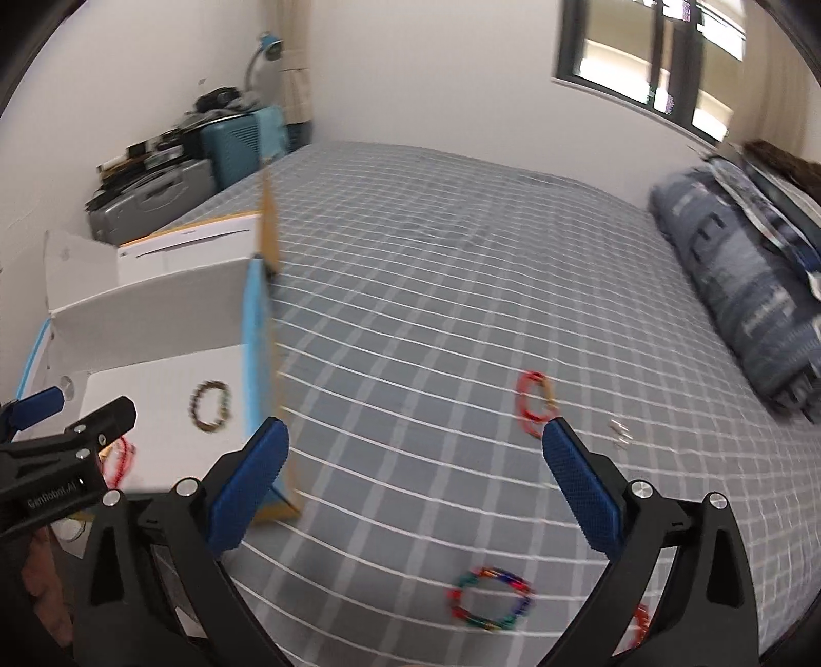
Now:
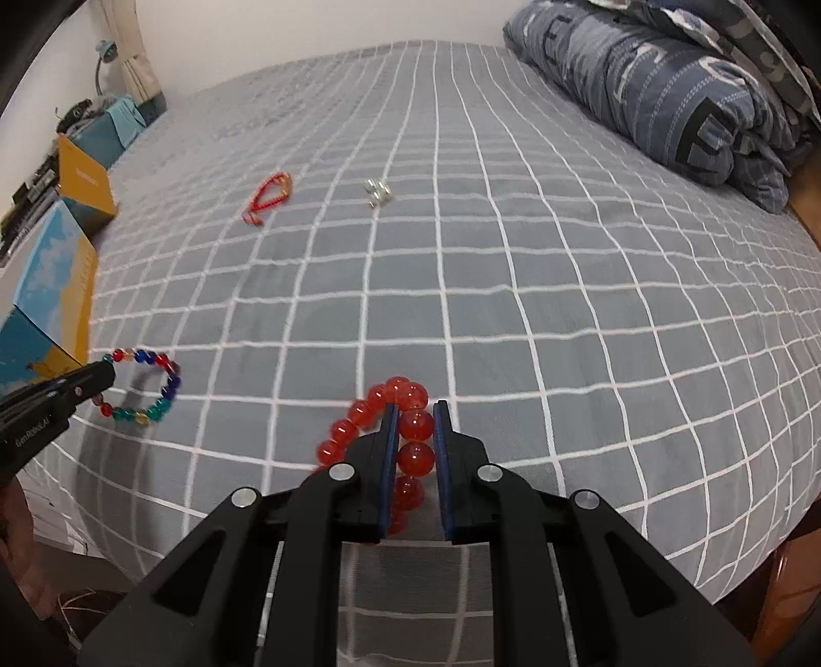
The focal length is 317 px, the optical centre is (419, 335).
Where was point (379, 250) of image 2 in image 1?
hidden
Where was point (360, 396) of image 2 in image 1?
hidden
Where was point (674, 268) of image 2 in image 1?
[748, 508]
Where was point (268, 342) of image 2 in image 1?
[569, 559]
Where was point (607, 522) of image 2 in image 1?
on the gripper
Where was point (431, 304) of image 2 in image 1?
hidden
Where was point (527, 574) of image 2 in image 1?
on the gripper
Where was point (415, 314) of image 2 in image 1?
hidden
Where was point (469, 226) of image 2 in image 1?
[669, 479]
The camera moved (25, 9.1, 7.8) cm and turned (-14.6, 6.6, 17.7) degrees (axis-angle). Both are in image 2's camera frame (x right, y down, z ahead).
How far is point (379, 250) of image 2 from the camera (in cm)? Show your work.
Same point in image 1: hidden, so can't triangulate
Depth by eye: about 22.3 cm
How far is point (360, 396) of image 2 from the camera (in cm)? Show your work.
Same point in image 1: hidden, so can't triangulate
Depth by eye: about 16.5 cm
